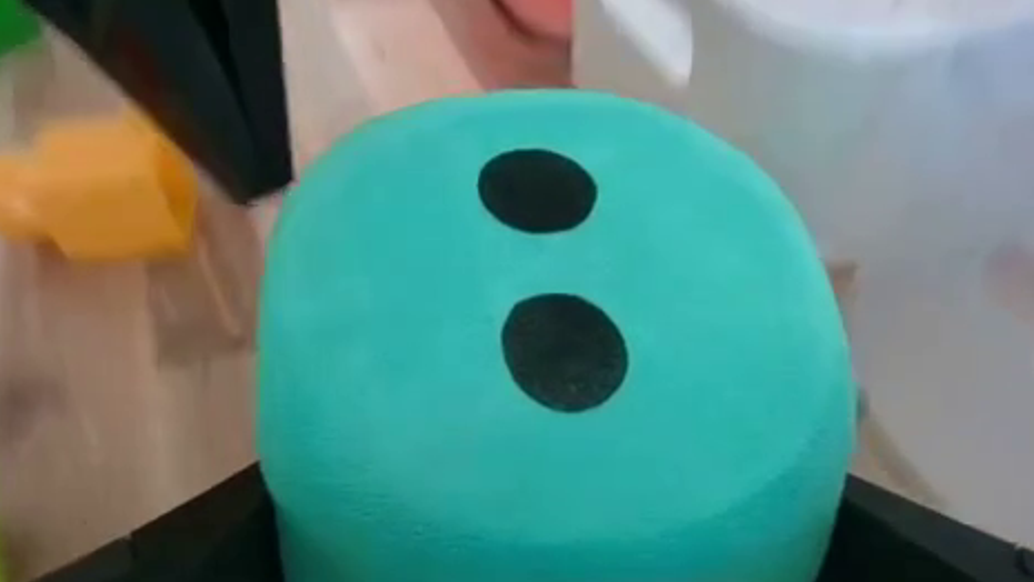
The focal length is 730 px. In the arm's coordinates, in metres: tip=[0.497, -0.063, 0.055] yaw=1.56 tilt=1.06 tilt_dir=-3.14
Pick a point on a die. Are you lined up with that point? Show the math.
Die: pixel (532, 378)
Going straight down, the gripper lands at: (549, 480)
Error right in the picture ≈ -0.004 m
Error up in the picture ≈ -0.007 m (as if seen from straight overhead; perspective puts the point's pixel above the landing spot)
Picture right, in the arm's axes = (cos(yaw), sin(yaw)) = (cos(1.56), sin(1.56)) = (0.011, 1.000)
Picture up, in the arm's axes = (-sin(yaw), cos(yaw)) = (-1.000, 0.011)
Move = error right × picture right + error up × picture up = -0.004 × (0.011, 1.000) + (-0.007) × (-1.000, 0.011) = (0.007, -0.004) m
Target = tip + move = (0.497, -0.063) + (0.007, -0.004) = (0.504, -0.067) m
Length of the move = √(0.007² + (-0.004)²) = 0.008 m
Lined up (within 0.02 m)? 0.008 < 0.02, so yes
